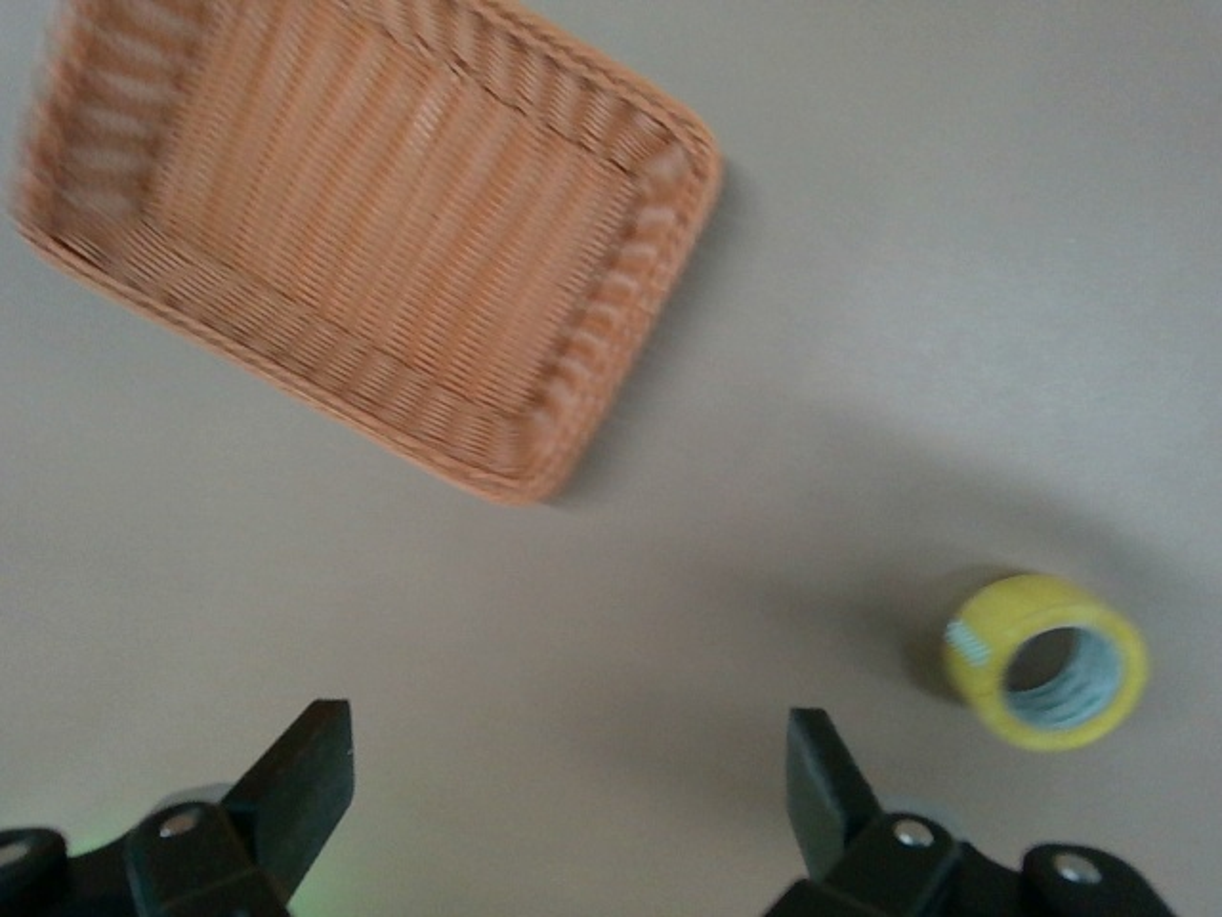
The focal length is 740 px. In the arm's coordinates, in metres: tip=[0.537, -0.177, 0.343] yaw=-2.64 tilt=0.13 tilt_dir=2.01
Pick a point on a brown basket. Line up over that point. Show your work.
Brown basket: pixel (417, 209)
Where the gripper would land: (605, 449)
Offset right in the picture ≈ -0.114 m
Offset up in the picture ≈ 0.156 m
Picture right, in the arm's axes = (cos(yaw), sin(yaw)) = (cos(-2.64), sin(-2.64)) = (-0.877, -0.481)
Picture up, in the arm's axes = (-sin(yaw), cos(yaw)) = (0.481, -0.877)
Move = offset right × picture right + offset up × picture up = -0.114 × (-0.877, -0.481) + 0.156 × (0.481, -0.877) = (0.175, -0.082) m
New position = tip + move = (0.537, -0.177) + (0.175, -0.082) = (0.712, -0.259) m
Distance to move = √(0.175² + (-0.082)²) = 0.193 m
Lined up before the move (within 0.02 m)? 0.193 ≥ 0.02, so no
